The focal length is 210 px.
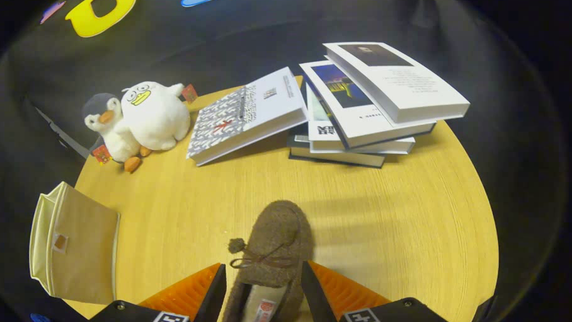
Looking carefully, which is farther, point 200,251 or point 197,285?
point 200,251

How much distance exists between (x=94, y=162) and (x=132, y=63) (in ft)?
1.412

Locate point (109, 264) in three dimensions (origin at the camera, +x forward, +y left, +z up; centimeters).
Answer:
(26.3, 37.1, -24.1)

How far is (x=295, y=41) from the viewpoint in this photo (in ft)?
1.767

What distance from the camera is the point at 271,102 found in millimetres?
348

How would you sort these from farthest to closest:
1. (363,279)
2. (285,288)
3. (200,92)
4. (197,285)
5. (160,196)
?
1. (200,92)
2. (160,196)
3. (363,279)
4. (285,288)
5. (197,285)

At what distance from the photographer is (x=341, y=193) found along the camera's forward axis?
0.322 metres

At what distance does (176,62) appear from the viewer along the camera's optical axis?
1.748 ft

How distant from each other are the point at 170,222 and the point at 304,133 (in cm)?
30.9

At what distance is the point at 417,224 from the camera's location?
0.876 feet

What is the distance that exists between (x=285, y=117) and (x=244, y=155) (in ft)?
0.436

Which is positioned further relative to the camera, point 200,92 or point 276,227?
point 200,92

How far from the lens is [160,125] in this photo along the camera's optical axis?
0.391m

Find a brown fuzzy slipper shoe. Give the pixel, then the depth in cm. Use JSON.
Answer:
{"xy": [272, 234], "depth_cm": 23.9}

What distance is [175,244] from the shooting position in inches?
11.74

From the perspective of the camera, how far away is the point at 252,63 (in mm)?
588

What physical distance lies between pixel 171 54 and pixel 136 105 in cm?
29.5

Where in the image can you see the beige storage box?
(74, 246)

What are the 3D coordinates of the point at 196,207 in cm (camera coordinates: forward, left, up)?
(34.1, 16.2, -9.5)

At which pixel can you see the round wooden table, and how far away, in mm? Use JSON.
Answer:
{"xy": [407, 234], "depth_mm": 261}
